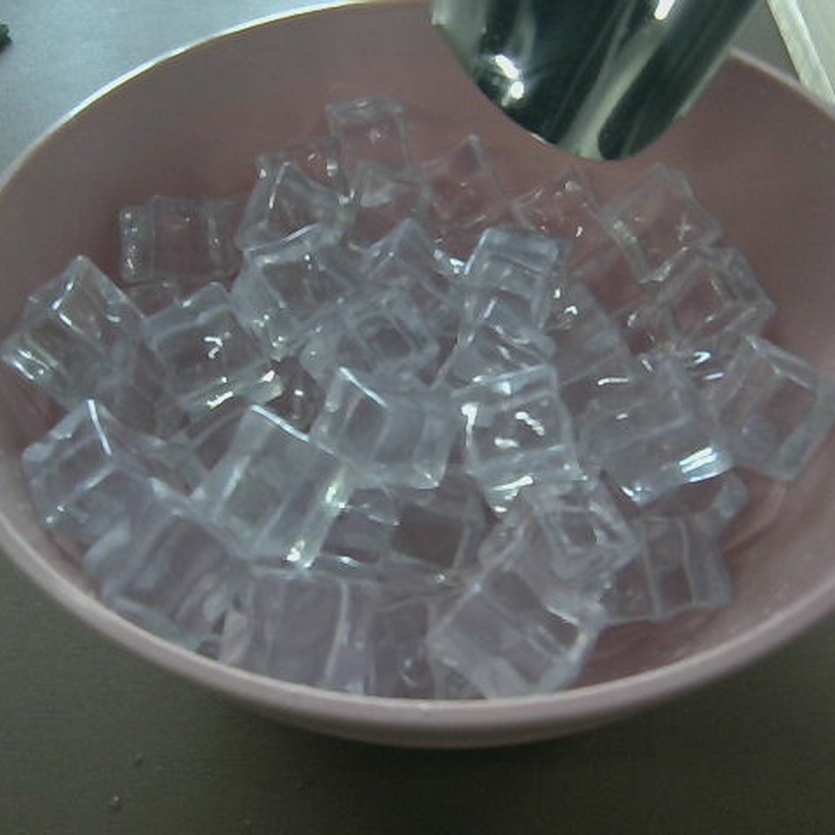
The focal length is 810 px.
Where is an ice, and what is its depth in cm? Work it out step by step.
Position in the image: (275, 487)
Edge pixels: (221, 459), (327, 528)
Apparent size = √((327 − 221)² + (528 − 459)²) = 126 px
Physical size ≈ 2.5 cm
Distance from the camera = focal length × physical size / apparent size = 810 × 2.5 / 126 = 16.1 cm
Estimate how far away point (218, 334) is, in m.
0.190
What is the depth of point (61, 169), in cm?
19.3
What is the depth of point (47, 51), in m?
0.407
